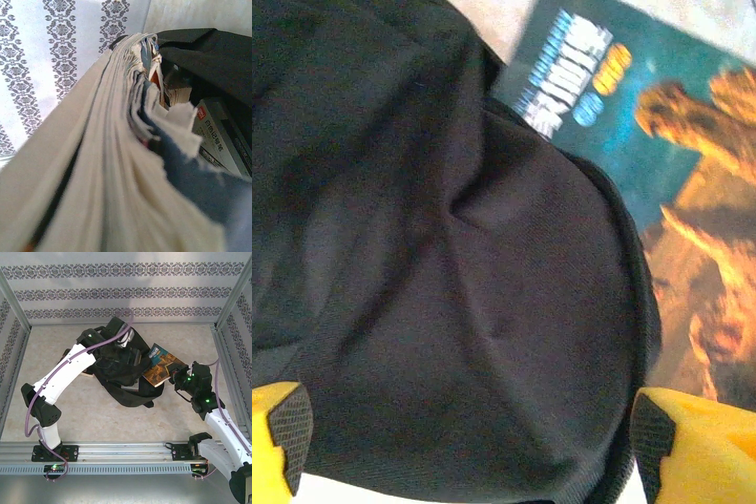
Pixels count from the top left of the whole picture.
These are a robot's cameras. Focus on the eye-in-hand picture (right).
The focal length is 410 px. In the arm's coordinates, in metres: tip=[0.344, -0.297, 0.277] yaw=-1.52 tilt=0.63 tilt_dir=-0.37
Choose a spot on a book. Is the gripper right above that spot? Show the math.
Book: at (705, 210)
Where the gripper would land: (411, 356)
Offset right in the picture: about 0.125 m
Offset up in the picture: about 0.064 m
Picture right, in the arm's axes = (cos(yaw), sin(yaw)) = (cos(-1.52), sin(-1.52)) = (0.051, -0.999)
Picture up, in the arm's axes = (-sin(yaw), cos(yaw)) = (0.999, 0.051)
Move = offset right * picture right + offset up * picture up = 0.125 * (0.051, -0.999) + 0.064 * (0.999, 0.051) = (0.070, -0.122) m
New position = tip + move = (0.344, -0.297) + (0.070, -0.122) = (0.414, -0.419) m
Distance to move = sqrt(0.070^2 + (-0.122)^2) = 0.141 m
Lined up (within 0.02 m)? 0.141 >= 0.02, so no
